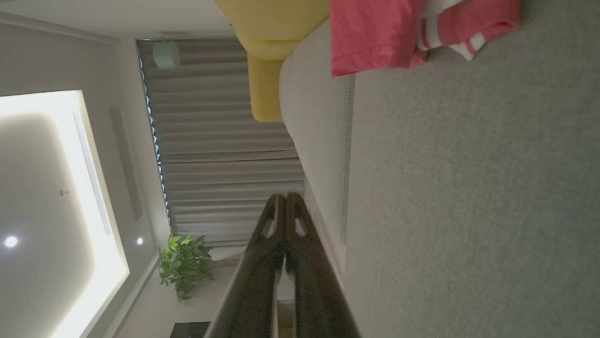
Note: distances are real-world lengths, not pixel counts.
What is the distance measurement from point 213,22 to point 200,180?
214.1 cm

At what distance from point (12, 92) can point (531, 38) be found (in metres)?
2.889

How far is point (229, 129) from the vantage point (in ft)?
12.080

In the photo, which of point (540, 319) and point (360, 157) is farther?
point (360, 157)

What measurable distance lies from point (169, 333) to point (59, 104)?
8.097ft

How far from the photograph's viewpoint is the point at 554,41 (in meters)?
0.112

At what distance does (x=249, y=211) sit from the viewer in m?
4.103

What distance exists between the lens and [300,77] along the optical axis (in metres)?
1.029

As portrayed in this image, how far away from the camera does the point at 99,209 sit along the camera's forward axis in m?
2.783

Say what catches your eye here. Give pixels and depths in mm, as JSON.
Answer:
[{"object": "leafy green plant", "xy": [184, 264], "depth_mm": 3249}, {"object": "garment", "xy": [378, 11], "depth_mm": 198}]

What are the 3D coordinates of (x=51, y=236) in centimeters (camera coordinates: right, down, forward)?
(-205.1, 55.5, 208.7)

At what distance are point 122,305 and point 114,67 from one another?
279.3 cm

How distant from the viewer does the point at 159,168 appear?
3.735m

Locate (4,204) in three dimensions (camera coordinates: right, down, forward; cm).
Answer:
(-213.9, 25.7, 179.0)

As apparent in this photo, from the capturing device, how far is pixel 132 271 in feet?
11.121

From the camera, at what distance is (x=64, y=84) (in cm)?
240.4

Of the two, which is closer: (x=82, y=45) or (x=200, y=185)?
(x=82, y=45)

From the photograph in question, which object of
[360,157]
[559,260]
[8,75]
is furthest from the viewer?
[8,75]
